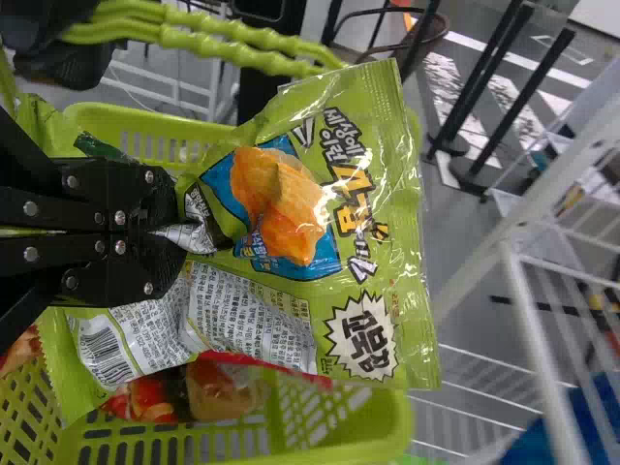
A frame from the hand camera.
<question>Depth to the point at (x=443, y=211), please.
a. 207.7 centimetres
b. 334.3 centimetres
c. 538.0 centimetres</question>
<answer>a.</answer>
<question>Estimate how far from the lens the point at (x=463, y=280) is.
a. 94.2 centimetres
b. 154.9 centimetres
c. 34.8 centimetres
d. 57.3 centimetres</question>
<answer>c.</answer>
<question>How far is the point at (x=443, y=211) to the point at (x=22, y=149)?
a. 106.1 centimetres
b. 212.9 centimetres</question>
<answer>b.</answer>
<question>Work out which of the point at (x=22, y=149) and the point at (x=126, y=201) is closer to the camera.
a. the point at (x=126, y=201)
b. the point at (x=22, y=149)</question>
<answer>b.</answer>
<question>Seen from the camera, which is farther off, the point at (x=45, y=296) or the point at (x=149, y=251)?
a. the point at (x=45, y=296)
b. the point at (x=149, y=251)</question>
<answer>b.</answer>
